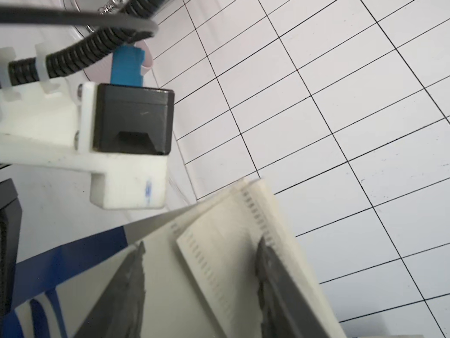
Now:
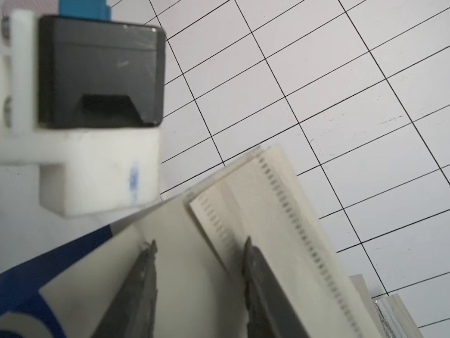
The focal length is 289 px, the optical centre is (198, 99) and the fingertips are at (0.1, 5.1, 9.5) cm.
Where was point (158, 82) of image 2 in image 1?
[168, 125]
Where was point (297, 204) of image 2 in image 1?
[280, 239]
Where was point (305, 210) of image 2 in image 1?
[289, 244]
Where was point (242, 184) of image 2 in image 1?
[225, 216]
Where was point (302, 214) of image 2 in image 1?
[285, 248]
